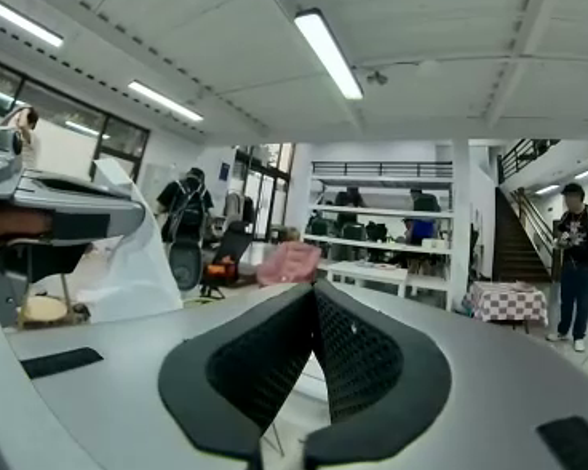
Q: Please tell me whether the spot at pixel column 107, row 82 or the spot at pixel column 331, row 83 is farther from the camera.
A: The spot at pixel column 107, row 82
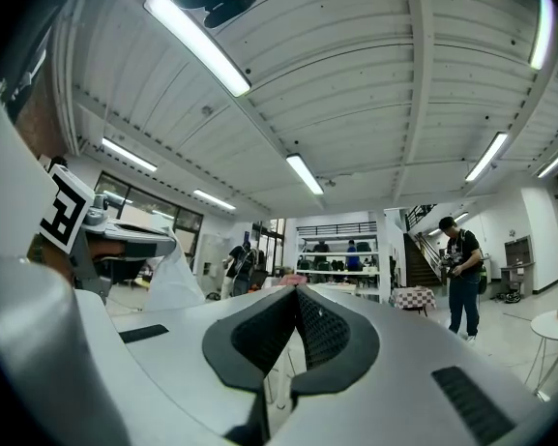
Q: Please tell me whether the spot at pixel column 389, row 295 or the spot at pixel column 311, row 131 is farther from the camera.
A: The spot at pixel column 389, row 295
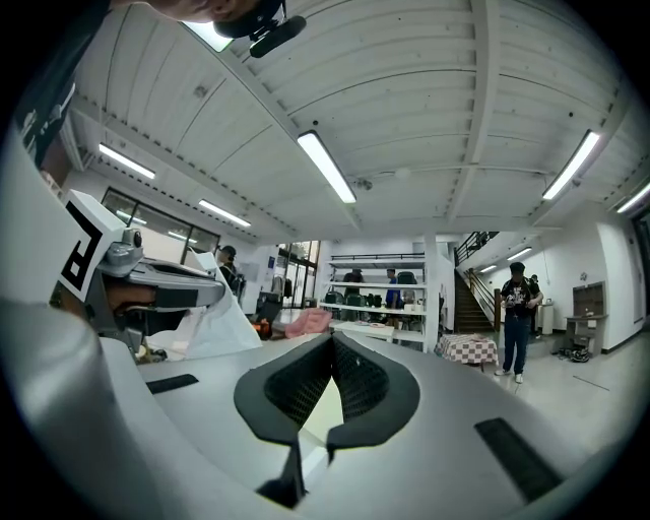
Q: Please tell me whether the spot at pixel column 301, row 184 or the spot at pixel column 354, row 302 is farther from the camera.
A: The spot at pixel column 354, row 302
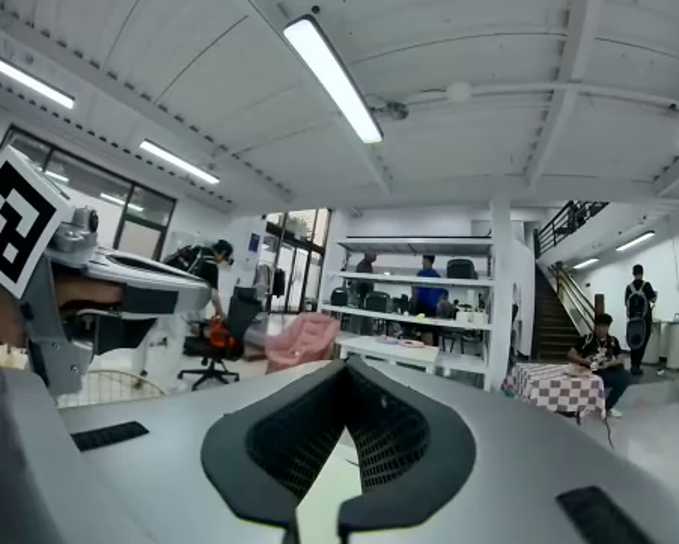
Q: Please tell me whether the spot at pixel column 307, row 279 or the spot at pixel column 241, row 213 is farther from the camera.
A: The spot at pixel column 307, row 279
